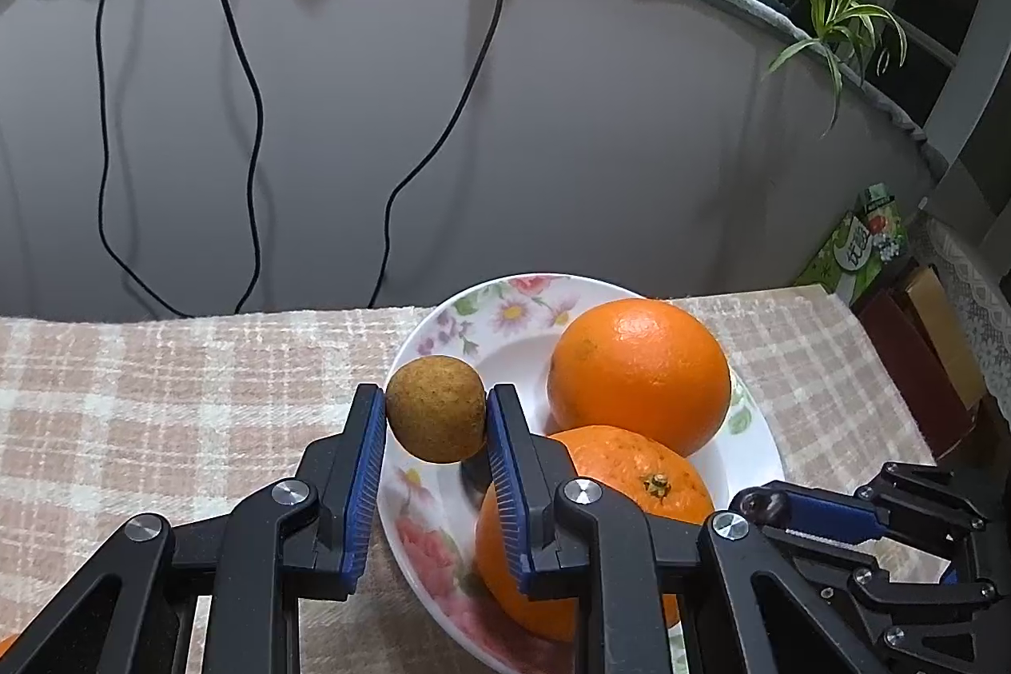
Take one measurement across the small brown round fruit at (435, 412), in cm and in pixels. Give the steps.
Real size ≈ 2.7 cm
Opposite edges: (435, 355), (435, 463)
Apparent size = 463 − 355 = 108 px
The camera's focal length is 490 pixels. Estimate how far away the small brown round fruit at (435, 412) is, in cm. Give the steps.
Distance from the camera = focal length × real size / apparent size = 490 × 2.7 / 108 = 12.2 cm
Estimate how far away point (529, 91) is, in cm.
35.6
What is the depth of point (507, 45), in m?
0.32
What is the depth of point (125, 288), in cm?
38.5
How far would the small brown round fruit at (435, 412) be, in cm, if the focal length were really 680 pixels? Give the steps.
Distance from the camera = focal length × real size / apparent size = 680 × 2.7 / 108 = 17.0 cm
